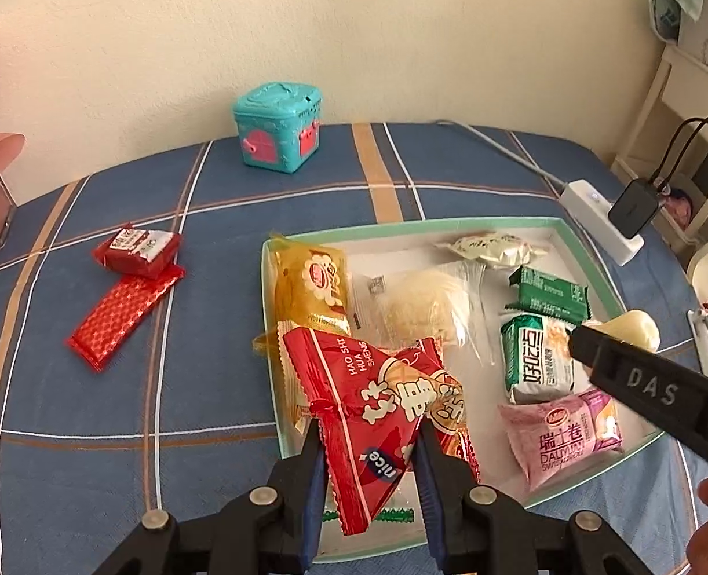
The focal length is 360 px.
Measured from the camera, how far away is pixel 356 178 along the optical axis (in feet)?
1.220

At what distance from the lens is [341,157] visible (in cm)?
40.1

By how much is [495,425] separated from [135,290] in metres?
0.313

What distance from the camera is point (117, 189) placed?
38.0cm

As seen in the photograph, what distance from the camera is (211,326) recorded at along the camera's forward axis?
264 mm

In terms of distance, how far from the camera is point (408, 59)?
0.397 metres

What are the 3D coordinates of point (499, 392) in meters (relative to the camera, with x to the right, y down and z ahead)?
(0.106, 0.075, 0.237)

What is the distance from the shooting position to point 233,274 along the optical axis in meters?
0.293

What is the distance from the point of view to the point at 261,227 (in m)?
0.325

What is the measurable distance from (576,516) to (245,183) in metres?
0.396

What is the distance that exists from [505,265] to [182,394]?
0.882 ft

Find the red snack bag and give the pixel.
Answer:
(369, 405)

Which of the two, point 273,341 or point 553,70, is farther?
point 553,70

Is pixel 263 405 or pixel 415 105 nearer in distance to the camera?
pixel 263 405

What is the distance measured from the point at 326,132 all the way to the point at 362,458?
43.3 centimetres

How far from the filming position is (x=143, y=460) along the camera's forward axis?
0.198 meters

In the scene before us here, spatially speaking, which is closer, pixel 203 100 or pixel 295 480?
pixel 295 480

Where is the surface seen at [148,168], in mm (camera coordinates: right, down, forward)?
(-273, -169, 403)
